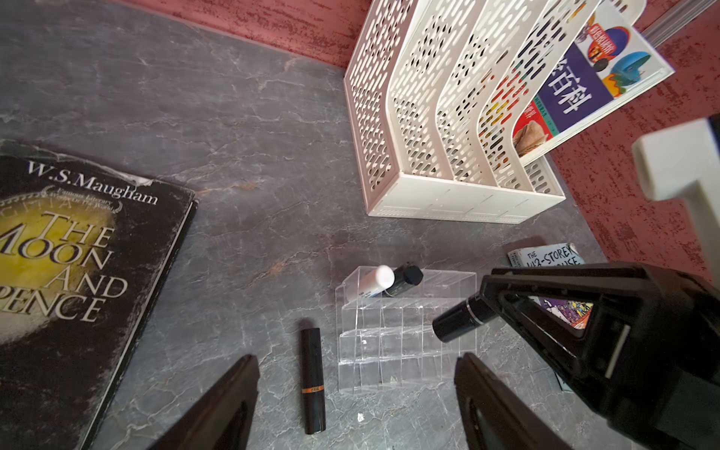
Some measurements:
### As pictured, are the gripper fingers to the left or the right of the white lipstick at (380, 277)?
left

### Answer left or right: which side of the black lipstick at (407, 277) is the hand on in the photo?
left

